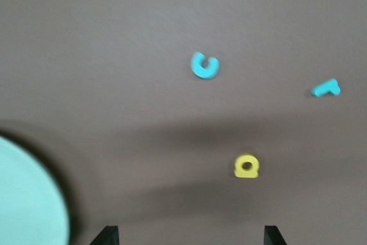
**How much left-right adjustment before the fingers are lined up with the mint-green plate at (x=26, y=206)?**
left 18.1 cm

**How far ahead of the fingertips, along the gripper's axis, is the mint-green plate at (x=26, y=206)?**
9.4 cm

